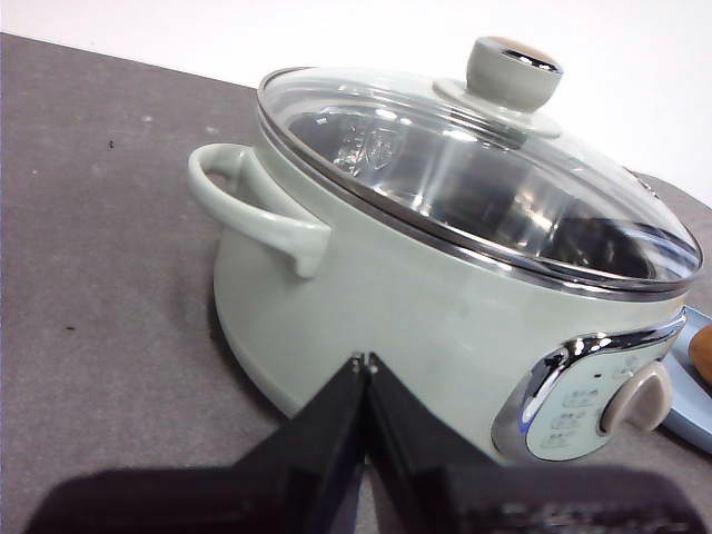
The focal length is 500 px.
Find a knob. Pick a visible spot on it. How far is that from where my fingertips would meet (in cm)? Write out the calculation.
Where the fingertips would meet: at (363, 369), depth ≈ 13.3 cm
Knob: at (510, 75), depth ≈ 23.3 cm
Forward = object depth - fingertip depth = 23.3 - 13.3 = 10.0 cm
Right of the fingertips ≈ 6.7 cm
Down from the fingertips ≈ -11.6 cm
Distance = sqrt(forward^2 + right^2 + down^2) = sqrt(10.0^2 + 6.7^2 + (-11.6)^2) = 16.7 cm
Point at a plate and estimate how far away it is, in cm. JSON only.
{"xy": [688, 419], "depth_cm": 34.5}
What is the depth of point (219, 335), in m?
0.301
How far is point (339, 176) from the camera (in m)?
0.191
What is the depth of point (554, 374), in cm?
20.2
